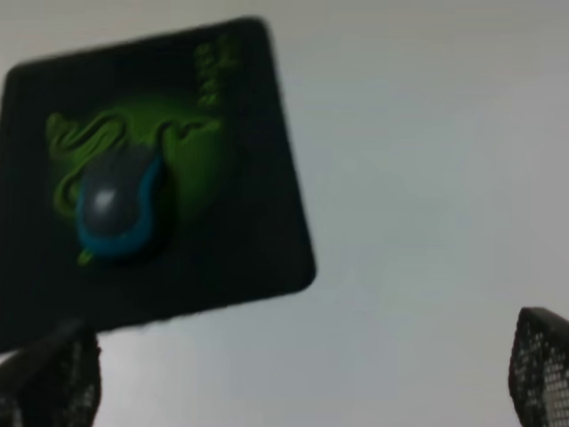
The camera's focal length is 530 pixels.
Give me the width of the mouse, please.
A: 53 millimetres
B: 86 millimetres
Answer: A
What depth does the camera see the mouse at?
A: 840 millimetres
B: 559 millimetres
C: 1262 millimetres
D: 372 millimetres
Answer: D
